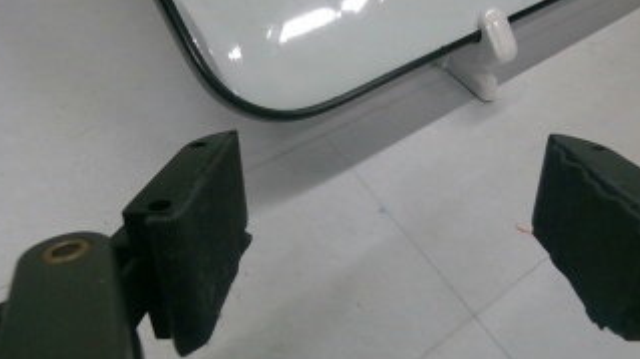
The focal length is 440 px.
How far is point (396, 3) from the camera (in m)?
0.158
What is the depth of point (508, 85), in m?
0.208
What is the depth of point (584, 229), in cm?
8.9
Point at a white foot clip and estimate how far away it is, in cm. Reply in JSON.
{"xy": [476, 59], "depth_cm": 18.7}
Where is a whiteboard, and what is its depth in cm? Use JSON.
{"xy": [297, 31], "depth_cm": 14.2}
